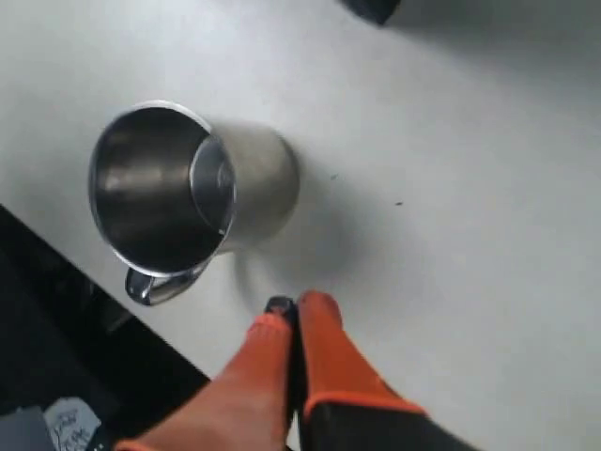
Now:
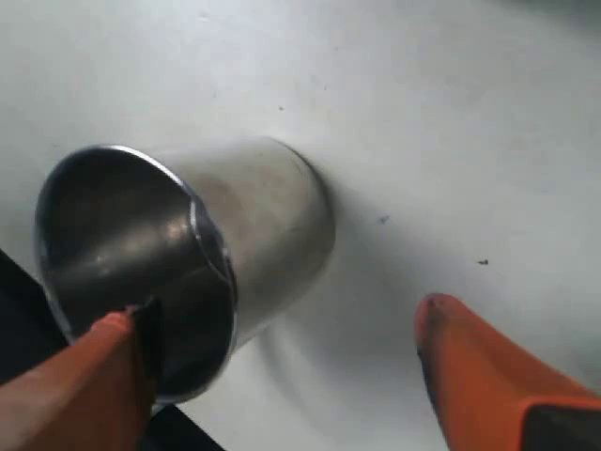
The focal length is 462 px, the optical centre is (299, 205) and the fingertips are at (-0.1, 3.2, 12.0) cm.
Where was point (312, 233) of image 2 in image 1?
[284, 184]
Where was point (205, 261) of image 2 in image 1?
[193, 204]
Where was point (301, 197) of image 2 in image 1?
[279, 160]
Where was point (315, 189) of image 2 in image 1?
[287, 156]
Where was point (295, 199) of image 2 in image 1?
[275, 160]
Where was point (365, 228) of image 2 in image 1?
[321, 184]
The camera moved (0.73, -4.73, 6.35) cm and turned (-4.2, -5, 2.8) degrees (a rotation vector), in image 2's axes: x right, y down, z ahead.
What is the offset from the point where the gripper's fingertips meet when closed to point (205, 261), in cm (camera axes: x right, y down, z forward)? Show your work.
Match in image 1: (193, 204)
Lens distortion: small
Without the rotation = (193, 204) rotated by (4.2, 5, -2.8) degrees = (234, 174)
Parallax in y = 174 - 261 = -87 px
Pixels from centre = 174 - 205 = -31 px
Depth = (focal length · move down - pixels from centre · move ahead) / parallax = (462 · (-4.73) - (-31) · 6.35) / (-87) = (-2185.26 - (-196.85)) / (-87) = -1988.41 / (-87) = 22.9 cm
Right of the camera = (x - centre x) · depth / focal length = (205 - 299) · 22.9 / 462 = -4.7 cm
Down from the camera = (y - centre y) · depth / focal length = (261 - 205) · 22.9 / 462 = 2.8 cm
From the fingertips = (right, down, depth) - fingertips = (-4.7, 2.8, 22.9) - (-0.1, 3.2, 12.0) = (-4.6, -0.4, 10.9) cm
Between the fingers? no
